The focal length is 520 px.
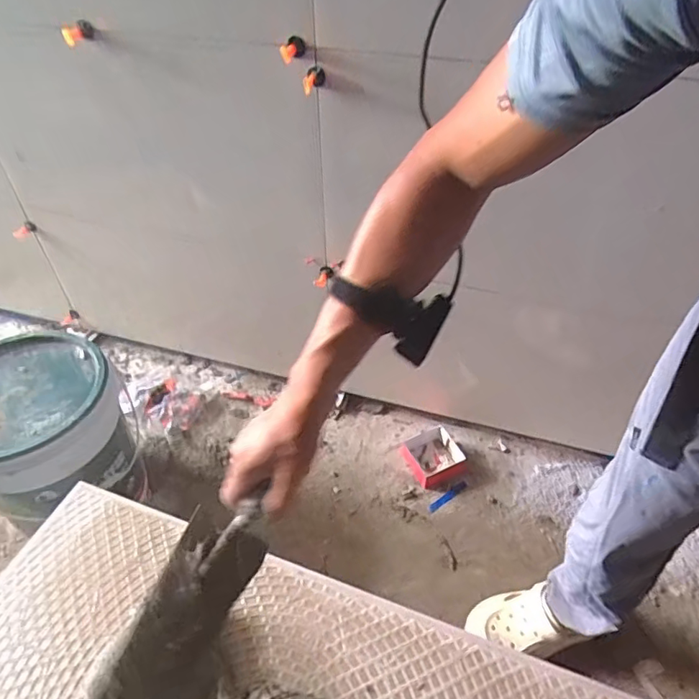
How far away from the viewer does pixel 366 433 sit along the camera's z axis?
1.333m

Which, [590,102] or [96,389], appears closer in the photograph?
[590,102]

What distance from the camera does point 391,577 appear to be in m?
1.069

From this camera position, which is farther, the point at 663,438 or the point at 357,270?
the point at 663,438

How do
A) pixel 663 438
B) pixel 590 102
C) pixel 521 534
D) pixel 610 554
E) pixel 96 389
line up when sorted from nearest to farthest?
pixel 590 102 < pixel 663 438 < pixel 610 554 < pixel 96 389 < pixel 521 534

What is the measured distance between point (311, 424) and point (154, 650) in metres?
0.250

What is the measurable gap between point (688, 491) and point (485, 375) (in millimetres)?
890

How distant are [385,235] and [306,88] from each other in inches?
19.05

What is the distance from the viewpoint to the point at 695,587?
3.494 feet

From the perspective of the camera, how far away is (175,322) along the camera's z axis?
1.395 m

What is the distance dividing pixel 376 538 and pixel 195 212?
822 mm

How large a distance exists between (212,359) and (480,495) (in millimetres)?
784

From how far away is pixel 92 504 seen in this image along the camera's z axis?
739 millimetres

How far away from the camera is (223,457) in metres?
1.269

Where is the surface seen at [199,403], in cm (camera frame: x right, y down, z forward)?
(-38.9, 14.1, 134.8)

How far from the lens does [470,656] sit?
0.609 metres

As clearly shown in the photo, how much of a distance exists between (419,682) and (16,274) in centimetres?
157.4

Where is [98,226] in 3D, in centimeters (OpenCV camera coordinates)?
(-58.0, -28.4, 120.3)

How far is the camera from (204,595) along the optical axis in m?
0.505

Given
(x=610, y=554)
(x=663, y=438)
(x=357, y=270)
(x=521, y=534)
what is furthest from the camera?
(x=521, y=534)

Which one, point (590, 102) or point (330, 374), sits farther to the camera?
point (330, 374)

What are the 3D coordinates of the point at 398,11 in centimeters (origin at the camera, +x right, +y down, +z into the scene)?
(6.6, -45.1, 69.4)

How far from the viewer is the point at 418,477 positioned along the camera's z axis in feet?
4.075
